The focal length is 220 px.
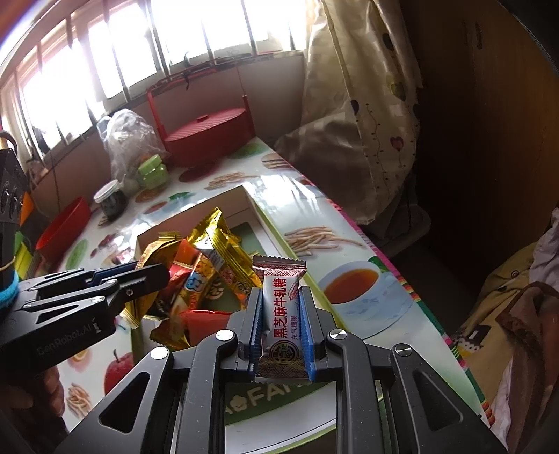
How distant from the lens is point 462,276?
2.020 feet

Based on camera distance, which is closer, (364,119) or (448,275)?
(364,119)

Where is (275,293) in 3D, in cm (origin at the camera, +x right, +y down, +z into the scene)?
(-0.2, 3.0, 11.2)

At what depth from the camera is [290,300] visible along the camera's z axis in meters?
0.109

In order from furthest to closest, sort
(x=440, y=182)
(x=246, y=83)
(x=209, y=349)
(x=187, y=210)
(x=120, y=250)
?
1. (x=440, y=182)
2. (x=246, y=83)
3. (x=120, y=250)
4. (x=187, y=210)
5. (x=209, y=349)

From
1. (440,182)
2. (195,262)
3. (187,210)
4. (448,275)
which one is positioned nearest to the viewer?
(195,262)

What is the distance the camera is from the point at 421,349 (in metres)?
0.116

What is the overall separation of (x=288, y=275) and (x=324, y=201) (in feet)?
0.498

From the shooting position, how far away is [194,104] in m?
0.512

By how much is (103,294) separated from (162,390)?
0.236ft

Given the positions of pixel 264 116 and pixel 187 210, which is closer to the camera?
pixel 187 210

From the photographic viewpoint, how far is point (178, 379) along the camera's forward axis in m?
0.062

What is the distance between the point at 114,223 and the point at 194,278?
0.315 metres

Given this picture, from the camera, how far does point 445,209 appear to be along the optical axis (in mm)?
622

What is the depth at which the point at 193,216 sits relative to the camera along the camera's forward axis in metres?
0.240

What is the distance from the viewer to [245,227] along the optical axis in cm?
24.3

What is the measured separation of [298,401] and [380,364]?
82mm

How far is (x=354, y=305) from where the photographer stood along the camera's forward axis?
15.5cm

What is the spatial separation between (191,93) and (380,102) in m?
0.531

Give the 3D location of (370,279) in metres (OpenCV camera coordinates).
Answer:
(0.077, 0.035, 0.167)

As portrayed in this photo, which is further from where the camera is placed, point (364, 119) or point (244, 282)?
point (364, 119)

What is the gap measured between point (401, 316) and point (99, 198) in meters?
0.529

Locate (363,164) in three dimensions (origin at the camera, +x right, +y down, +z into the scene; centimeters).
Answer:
(22.3, -19.4, 51.2)
